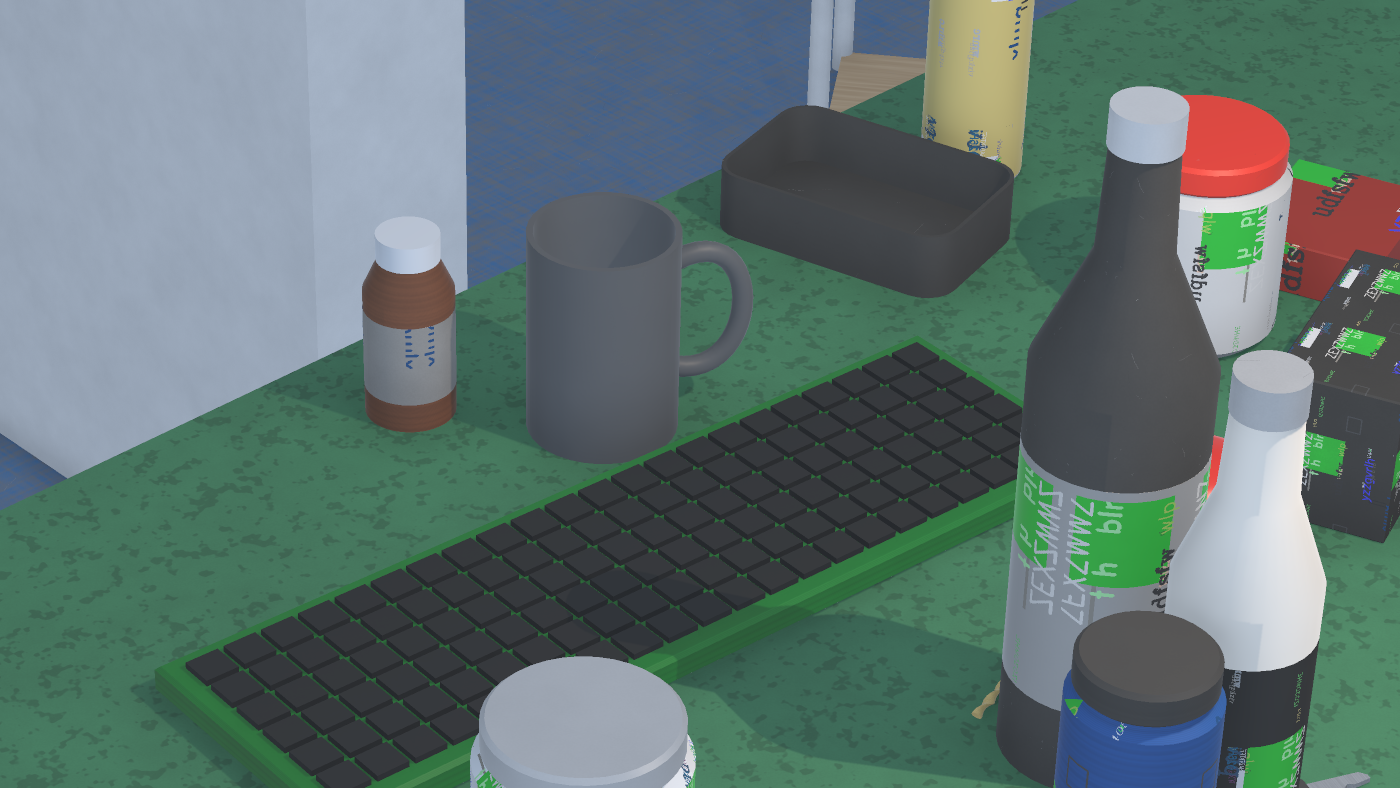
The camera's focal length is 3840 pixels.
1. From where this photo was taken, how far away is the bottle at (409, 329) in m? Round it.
1.8
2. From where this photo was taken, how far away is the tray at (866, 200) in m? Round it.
2.0
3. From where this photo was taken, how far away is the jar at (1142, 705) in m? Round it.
1.4
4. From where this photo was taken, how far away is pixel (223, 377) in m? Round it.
2.9
